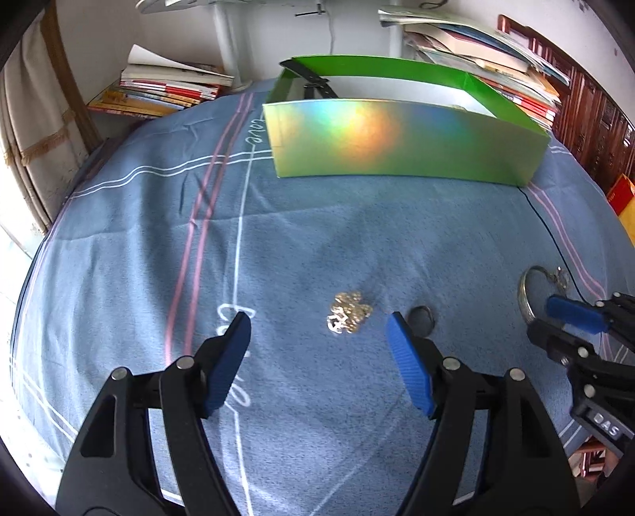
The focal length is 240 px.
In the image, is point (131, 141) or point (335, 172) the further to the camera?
point (131, 141)

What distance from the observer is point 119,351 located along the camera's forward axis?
12.5 cm

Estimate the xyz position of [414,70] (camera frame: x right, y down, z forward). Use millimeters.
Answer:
(141, -264, 262)

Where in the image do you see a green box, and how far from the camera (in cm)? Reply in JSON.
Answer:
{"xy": [397, 139], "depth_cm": 17.1}

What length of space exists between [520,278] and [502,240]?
37 millimetres

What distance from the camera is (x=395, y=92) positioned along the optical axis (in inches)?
11.47

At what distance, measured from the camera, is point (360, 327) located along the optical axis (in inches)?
5.27

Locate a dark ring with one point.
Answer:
(422, 318)

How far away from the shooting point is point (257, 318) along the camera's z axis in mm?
140

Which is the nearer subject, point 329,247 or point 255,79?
point 329,247

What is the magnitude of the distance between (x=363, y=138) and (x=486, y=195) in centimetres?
13.2

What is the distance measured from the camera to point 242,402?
11.1 cm

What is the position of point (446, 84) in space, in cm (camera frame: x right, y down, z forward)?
(19.9, -25.8, 27.2)

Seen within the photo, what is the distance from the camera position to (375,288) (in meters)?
0.147

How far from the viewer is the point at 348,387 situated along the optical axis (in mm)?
115

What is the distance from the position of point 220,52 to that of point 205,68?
5.1cm

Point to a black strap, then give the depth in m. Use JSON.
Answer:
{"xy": [314, 79], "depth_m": 0.172}

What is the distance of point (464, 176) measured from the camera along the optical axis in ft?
0.641

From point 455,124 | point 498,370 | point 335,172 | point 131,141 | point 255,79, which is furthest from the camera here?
point 255,79

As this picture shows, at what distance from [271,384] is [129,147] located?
0.451 meters
